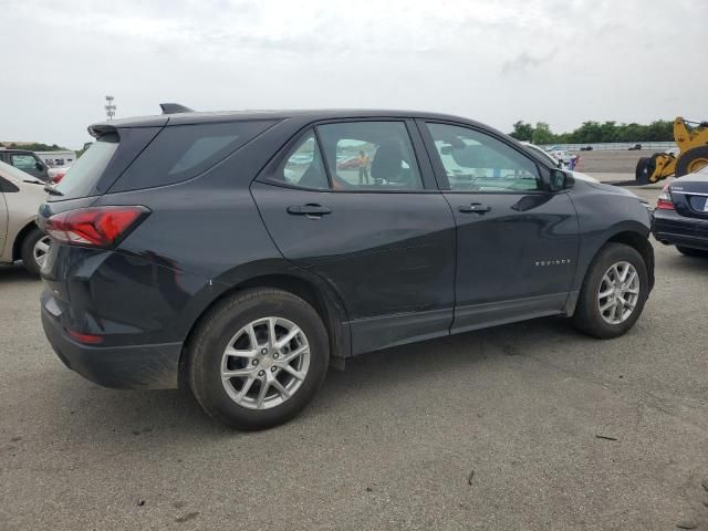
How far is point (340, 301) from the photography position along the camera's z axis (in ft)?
10.9

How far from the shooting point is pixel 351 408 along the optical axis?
138 inches

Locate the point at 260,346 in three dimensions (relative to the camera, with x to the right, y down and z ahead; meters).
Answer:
(-0.49, 0.43, 3.10)

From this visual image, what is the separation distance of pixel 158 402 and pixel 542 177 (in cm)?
296

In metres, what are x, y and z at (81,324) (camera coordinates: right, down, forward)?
(-1.30, 0.28, 2.82)

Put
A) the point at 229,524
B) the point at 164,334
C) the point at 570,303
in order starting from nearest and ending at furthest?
the point at 229,524
the point at 164,334
the point at 570,303

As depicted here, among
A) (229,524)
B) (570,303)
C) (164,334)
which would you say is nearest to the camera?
(229,524)

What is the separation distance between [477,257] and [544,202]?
2.46ft

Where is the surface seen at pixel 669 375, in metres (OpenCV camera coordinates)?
(2.07, 0.72, 3.88)

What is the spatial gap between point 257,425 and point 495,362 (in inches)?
72.3

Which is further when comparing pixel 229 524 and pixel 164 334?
pixel 164 334

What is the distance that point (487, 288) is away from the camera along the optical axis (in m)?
3.85

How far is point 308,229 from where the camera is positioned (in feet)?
10.4

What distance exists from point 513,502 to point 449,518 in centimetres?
31

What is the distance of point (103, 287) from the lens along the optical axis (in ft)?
9.02

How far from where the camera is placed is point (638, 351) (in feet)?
14.3

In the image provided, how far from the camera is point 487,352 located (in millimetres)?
4387

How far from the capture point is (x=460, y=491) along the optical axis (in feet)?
8.64

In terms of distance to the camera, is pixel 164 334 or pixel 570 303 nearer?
pixel 164 334

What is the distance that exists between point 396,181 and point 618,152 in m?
69.3

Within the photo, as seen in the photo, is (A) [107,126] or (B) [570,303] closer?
(A) [107,126]

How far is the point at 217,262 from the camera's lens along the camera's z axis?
9.57 feet

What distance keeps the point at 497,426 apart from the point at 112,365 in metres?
2.02
